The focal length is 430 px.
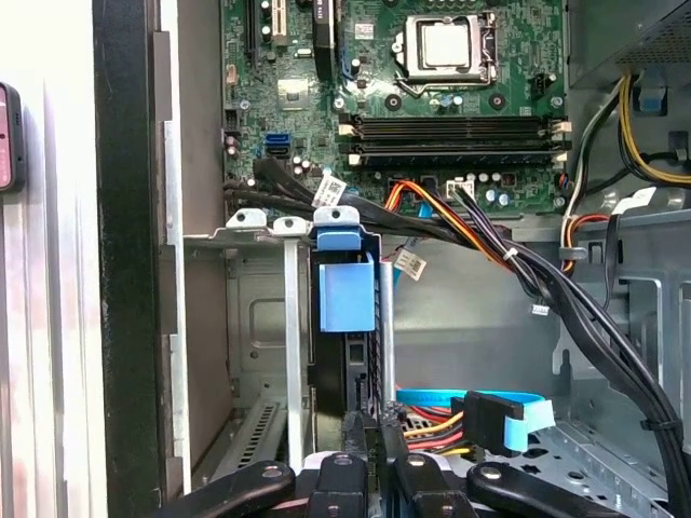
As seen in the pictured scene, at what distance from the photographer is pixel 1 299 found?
31.6 centimetres

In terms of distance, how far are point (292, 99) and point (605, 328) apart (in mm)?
244

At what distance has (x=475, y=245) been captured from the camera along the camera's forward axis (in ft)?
0.83

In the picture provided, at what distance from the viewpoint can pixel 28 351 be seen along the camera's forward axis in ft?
1.04

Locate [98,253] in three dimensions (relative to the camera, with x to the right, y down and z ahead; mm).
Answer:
(-84, -4, 145)

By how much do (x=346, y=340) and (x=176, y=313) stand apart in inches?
2.53

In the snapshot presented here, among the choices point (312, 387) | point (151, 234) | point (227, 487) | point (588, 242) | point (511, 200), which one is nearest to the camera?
point (227, 487)

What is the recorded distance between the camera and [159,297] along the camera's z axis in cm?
14.9

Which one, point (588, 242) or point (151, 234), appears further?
point (588, 242)

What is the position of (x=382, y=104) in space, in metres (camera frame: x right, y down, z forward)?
(0.026, -0.114, 0.305)

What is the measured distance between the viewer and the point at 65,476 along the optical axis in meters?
0.32

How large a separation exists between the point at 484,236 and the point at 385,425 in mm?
146

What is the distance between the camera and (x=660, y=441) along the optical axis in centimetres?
19.4

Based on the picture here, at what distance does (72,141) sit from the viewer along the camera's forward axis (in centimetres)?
31.6

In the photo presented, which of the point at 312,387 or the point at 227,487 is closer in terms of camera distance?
the point at 227,487

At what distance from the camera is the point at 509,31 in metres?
0.31

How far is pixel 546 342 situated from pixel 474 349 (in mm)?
57
